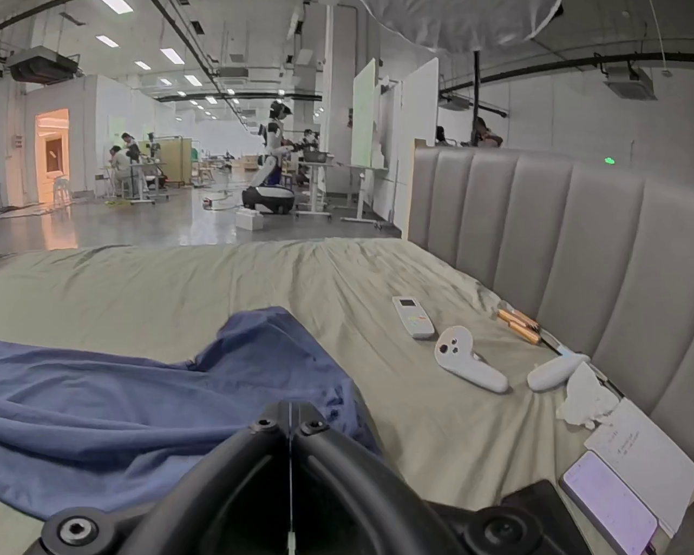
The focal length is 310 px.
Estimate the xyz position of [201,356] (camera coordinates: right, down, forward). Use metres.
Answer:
(-0.194, 0.108, 0.373)

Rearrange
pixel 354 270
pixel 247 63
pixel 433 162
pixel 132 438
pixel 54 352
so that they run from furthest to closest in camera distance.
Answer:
pixel 247 63 > pixel 433 162 > pixel 354 270 > pixel 54 352 > pixel 132 438

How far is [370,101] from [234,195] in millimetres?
2954

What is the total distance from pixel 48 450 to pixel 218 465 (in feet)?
1.069

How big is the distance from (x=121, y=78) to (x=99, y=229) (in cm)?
510.7

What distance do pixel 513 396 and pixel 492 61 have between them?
29.229ft

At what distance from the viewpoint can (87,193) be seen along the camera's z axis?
15.880 feet

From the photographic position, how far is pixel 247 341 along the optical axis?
412 millimetres

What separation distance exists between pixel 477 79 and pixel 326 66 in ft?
16.899

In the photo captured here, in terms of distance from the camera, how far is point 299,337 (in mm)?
454

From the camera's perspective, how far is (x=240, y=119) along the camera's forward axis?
607.9cm

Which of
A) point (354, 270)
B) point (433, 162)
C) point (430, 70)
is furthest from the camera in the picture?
point (430, 70)

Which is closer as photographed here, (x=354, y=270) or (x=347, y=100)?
(x=354, y=270)

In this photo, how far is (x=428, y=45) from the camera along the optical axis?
3.189ft

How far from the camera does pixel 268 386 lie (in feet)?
1.201

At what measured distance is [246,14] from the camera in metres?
4.966

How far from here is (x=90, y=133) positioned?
4460mm

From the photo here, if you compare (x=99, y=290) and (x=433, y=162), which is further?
(x=433, y=162)

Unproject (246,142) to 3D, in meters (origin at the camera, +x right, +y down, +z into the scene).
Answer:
(-2.162, -3.047, 6.190)

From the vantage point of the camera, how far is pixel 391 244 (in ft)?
3.513

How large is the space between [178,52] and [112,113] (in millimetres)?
2138

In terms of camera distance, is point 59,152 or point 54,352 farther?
point 59,152

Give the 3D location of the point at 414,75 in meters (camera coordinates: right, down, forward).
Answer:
(0.769, -2.034, 2.685)
